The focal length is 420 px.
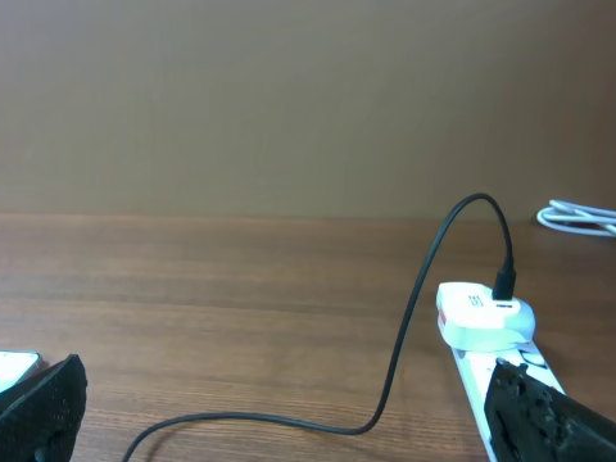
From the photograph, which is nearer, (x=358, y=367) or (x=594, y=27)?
(x=358, y=367)

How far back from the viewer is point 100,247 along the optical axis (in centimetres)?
55.3

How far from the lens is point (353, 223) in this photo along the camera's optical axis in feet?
2.050

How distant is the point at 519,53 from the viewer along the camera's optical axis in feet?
1.760

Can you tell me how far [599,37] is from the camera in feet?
1.727

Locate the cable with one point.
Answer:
[399, 344]

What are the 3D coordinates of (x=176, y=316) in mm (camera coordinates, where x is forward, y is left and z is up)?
(419, 134, -87)

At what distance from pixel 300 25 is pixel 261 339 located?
0.392 metres

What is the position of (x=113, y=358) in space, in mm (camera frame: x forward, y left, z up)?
(361, 173, -114)

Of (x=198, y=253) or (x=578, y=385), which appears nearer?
(x=578, y=385)

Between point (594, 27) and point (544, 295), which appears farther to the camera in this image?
point (594, 27)

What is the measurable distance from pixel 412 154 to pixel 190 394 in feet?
1.427

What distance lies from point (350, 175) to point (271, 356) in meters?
0.327

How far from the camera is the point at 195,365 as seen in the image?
35.7 centimetres

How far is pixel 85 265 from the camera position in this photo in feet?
1.672

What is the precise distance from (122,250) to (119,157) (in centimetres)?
15.7

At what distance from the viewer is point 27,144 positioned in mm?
608

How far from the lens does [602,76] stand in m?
0.546
